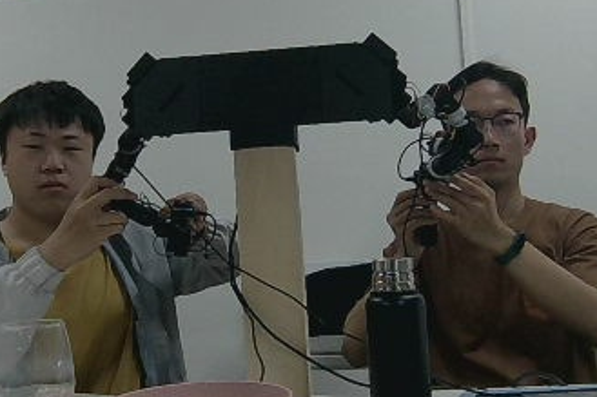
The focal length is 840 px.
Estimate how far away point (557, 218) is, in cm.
162.9
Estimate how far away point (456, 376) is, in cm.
162.3
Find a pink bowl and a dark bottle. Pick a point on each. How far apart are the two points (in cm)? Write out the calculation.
Pink bowl: at (225, 396), depth ≈ 95.4 cm
Dark bottle: at (396, 307), depth ≈ 96.3 cm
Difference in the image plane ≈ 21.8 cm
Depth difference = 96.3 − 95.4 = 0.9 cm
Total distance = √(difference in the image plane² + depth difference²) = √(21.8² + 0.9²) = 21.8 cm
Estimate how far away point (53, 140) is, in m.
1.53
